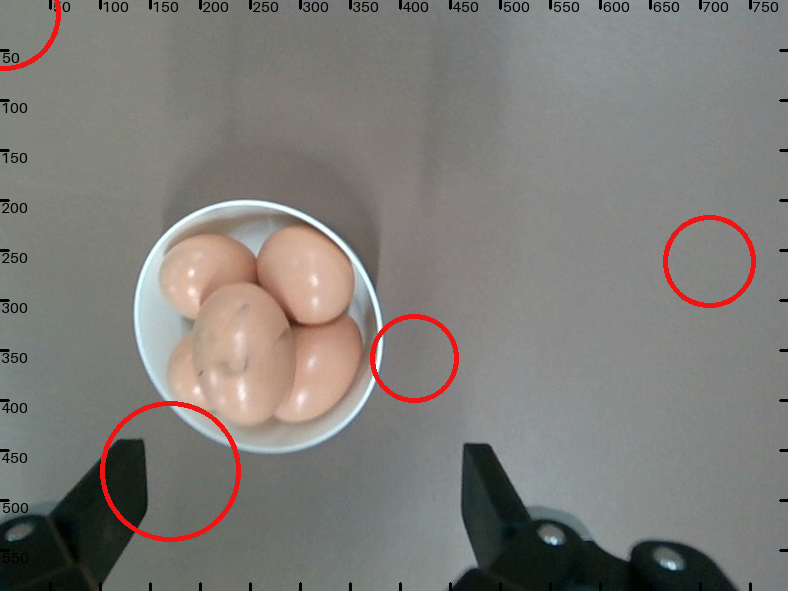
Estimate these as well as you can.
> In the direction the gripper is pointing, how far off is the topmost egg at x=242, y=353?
0.044 meters.
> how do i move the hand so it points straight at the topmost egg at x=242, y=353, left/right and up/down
Left by 0.027 meters; up by 0.019 meters.
